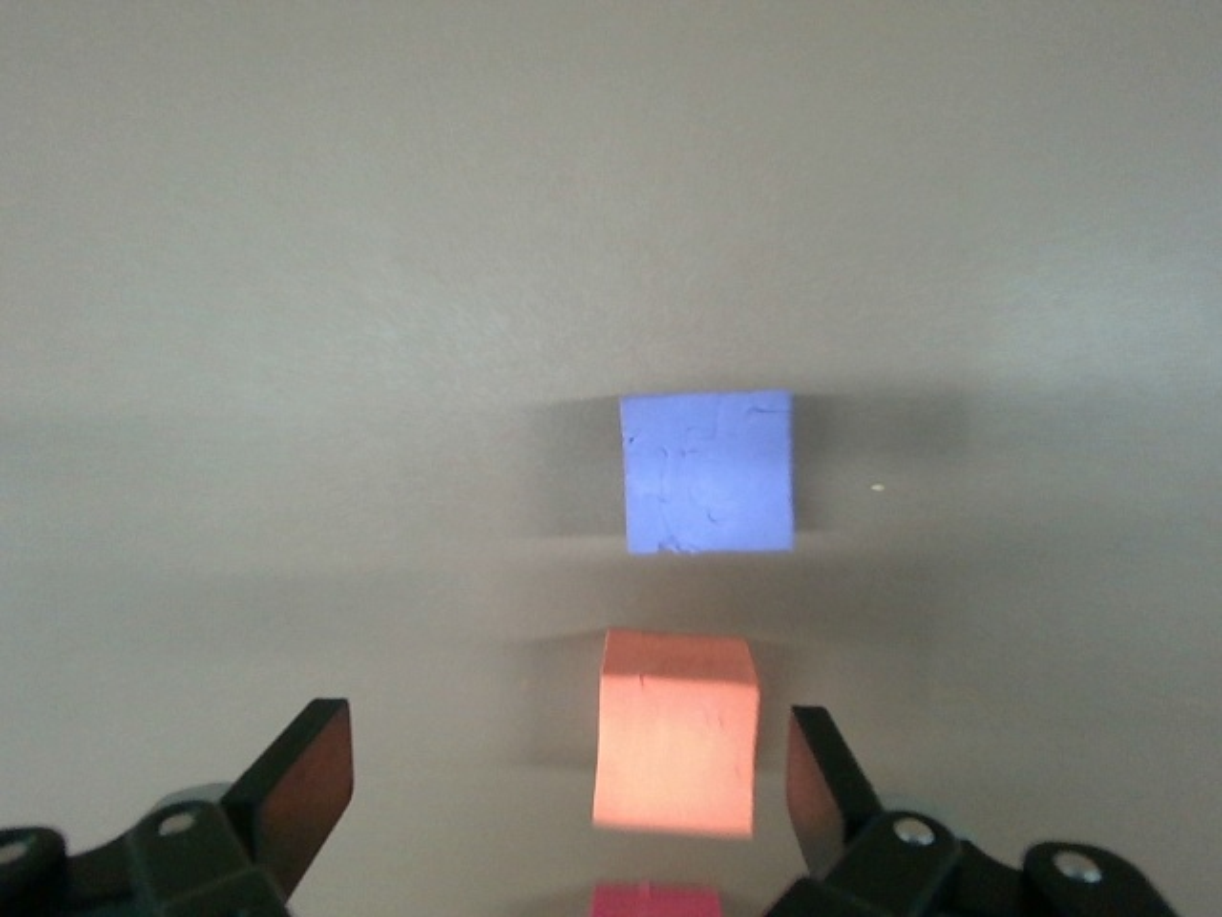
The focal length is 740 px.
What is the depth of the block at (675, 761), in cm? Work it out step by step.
Actual size ~ 8.1 cm
Edges: (671, 831), (683, 634)
Apparent size = sqrt((683 - 671)**2 + (831 - 634)**2) = 197 px
Distance = focal length * actual size / apparent size = 740 * 8.1 / 197 = 30.4 cm
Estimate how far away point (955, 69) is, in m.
0.31
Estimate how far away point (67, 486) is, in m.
0.34
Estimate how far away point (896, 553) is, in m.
0.33
